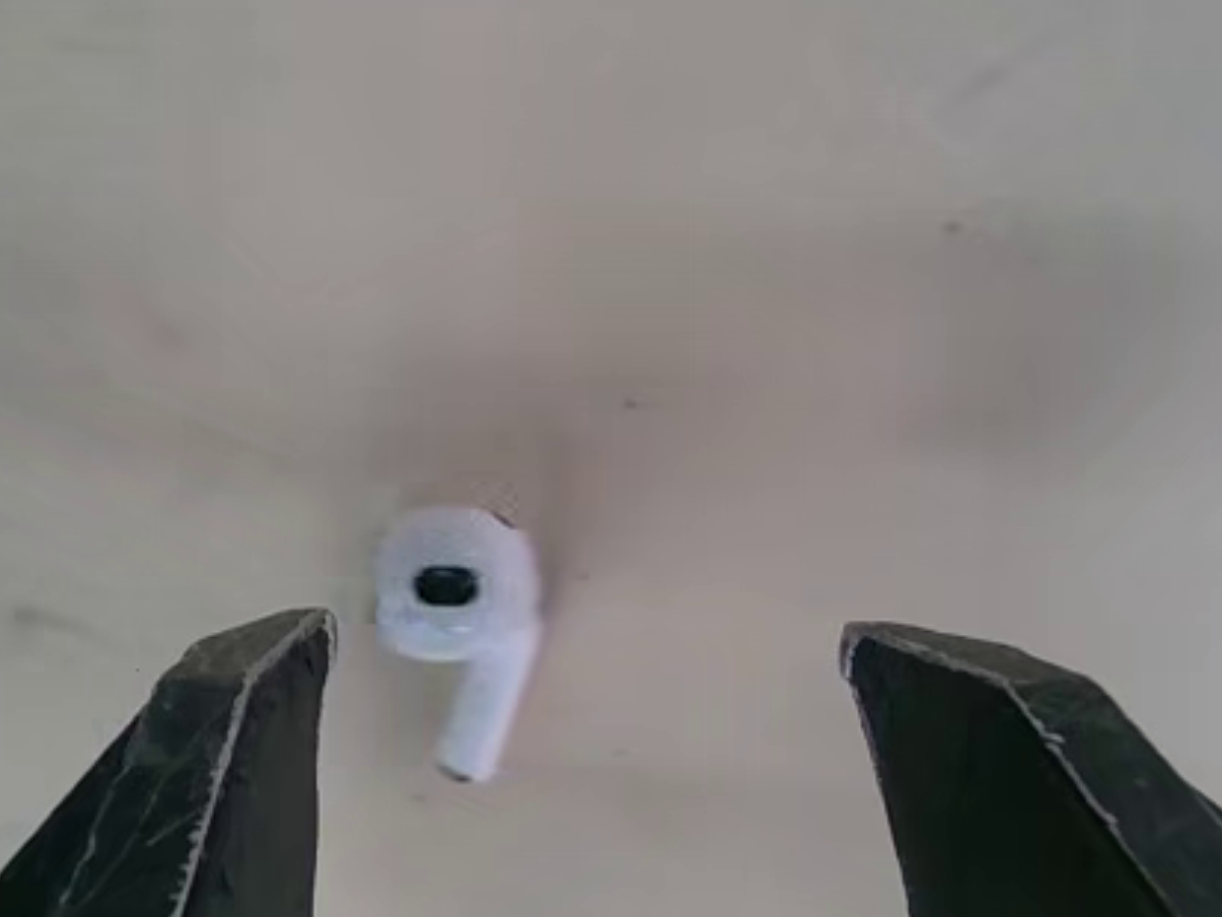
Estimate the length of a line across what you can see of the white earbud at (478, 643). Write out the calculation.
Real span ≈ 1.5 cm
Opposite edges: (383, 643), (537, 643)
Apparent span = 537 - 383 = 154 px
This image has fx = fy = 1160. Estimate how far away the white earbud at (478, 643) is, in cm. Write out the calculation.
Depth = focal length × real span / apparent span = 1160 × 1.5 / 154 = 11.3 cm
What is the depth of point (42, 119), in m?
0.098
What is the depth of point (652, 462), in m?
0.109
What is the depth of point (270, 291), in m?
0.103
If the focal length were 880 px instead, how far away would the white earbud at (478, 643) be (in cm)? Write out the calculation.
Depth = focal length × real span / apparent span = 880 × 1.5 / 154 = 8.6 cm
